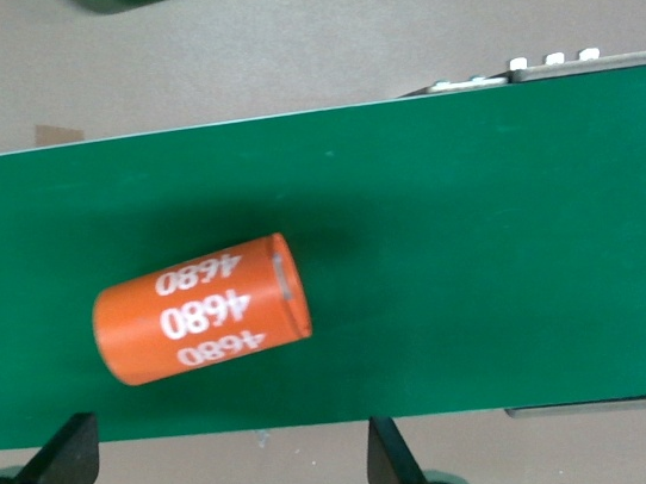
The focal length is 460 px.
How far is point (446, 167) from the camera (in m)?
0.20
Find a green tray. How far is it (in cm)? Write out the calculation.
Pixel: (464, 229)
Edges: (252, 120), (278, 424)
Apparent size = sqrt((278 - 252)^2 + (424 - 120)^2) = 305 px
Physical size: about 14.6 cm
Distance from the camera = focal length * physical size / apparent size = 460 * 14.6 / 305 = 22.0 cm
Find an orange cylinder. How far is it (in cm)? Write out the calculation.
Pixel: (231, 303)
Edges: (98, 343), (300, 282)
Apparent size = sqrt((300 - 98)^2 + (343 - 282)^2) = 211 px
Physical size: about 8.6 cm
Distance from the camera = focal length * physical size / apparent size = 460 * 8.6 / 211 = 18.7 cm
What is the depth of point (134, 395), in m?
0.23
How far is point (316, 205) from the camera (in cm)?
20.3
